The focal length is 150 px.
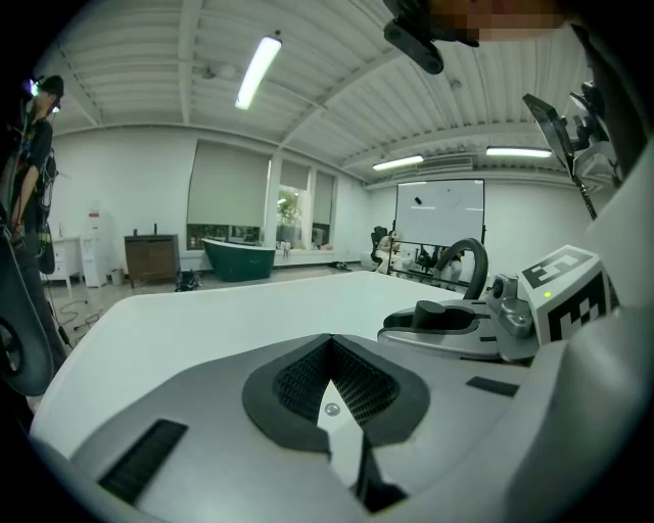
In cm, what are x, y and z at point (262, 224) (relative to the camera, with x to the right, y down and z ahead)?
(-145.7, -77.2, 312.5)

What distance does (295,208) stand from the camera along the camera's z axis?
3552 mm

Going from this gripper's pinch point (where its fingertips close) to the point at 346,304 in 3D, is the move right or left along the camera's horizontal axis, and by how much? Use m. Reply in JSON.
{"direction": "right", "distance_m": 0.109}

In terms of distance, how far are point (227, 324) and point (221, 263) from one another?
6.464 ft

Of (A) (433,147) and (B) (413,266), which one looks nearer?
(A) (433,147)

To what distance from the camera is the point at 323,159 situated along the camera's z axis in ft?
10.938

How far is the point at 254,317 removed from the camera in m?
0.641

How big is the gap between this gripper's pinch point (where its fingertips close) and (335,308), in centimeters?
89.6

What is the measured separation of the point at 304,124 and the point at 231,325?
114.40 inches

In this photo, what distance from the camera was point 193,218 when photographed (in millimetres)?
2206

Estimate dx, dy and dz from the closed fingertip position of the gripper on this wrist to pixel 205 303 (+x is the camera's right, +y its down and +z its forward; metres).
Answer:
(-0.511, 0.125, 0.406)

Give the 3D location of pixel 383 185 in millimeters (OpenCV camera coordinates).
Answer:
(1565, -2175, 4109)

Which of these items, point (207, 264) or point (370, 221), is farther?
point (370, 221)

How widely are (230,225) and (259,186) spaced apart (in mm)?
994

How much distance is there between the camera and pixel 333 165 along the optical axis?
11.714 feet

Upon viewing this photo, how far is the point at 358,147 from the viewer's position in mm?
2957

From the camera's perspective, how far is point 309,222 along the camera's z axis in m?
3.696

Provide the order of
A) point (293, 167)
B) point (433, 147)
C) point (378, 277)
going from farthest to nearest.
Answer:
point (293, 167)
point (433, 147)
point (378, 277)

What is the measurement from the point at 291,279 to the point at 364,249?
3107 millimetres

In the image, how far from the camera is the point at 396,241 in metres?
2.165

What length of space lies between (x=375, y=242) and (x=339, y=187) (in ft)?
6.167

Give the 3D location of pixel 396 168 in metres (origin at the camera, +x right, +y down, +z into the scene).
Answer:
(1.778, -2.443, 3.556)

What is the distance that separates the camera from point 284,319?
0.738 m

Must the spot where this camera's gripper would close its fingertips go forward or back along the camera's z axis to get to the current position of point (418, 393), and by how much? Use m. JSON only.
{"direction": "back", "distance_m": 0.030}

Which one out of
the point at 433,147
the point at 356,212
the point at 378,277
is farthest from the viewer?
the point at 356,212

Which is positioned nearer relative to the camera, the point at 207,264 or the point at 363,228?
the point at 207,264

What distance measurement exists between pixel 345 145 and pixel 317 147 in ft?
2.179
